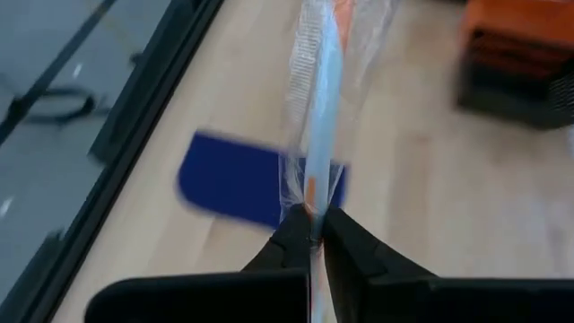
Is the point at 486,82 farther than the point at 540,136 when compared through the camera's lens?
Yes

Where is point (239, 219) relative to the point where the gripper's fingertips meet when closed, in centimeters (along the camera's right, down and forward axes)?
(-6.4, 4.1, 20.7)

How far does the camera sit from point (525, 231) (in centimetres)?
33.2

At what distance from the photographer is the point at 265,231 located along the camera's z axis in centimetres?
31.5

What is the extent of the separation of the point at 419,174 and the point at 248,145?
0.212m

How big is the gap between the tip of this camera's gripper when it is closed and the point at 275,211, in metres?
0.217

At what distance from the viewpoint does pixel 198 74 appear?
0.403 m

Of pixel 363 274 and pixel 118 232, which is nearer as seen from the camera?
pixel 363 274

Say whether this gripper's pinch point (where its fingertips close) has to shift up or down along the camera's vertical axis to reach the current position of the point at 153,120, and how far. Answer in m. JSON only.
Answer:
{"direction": "up", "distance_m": 0.074}

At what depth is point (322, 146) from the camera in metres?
0.092

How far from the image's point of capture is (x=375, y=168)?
1.170ft

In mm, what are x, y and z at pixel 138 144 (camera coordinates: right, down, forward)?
(-177, -23, 339)

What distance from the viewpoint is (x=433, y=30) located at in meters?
0.467

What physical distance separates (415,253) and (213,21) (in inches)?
16.95

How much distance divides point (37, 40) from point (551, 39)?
1836mm

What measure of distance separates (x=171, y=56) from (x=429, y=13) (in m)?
0.419

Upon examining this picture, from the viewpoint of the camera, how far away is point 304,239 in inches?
3.02

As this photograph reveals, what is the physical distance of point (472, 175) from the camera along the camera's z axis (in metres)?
0.359

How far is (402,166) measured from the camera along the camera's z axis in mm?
359

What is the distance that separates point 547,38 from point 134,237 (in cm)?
63.3

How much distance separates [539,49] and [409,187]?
0.863 feet

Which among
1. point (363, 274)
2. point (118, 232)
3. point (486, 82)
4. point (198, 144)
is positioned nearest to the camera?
point (363, 274)

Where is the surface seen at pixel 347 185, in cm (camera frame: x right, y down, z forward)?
(6.9, 2.5, 34.4)

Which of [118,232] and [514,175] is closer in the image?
[118,232]

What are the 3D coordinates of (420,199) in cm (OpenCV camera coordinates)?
(15.4, 4.2, 34.2)

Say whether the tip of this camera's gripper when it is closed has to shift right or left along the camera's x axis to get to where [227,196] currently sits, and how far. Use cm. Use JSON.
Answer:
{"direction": "left", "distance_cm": 8.0}

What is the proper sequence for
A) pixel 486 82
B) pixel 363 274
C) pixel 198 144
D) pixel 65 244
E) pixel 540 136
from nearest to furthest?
pixel 363 274
pixel 65 244
pixel 198 144
pixel 540 136
pixel 486 82
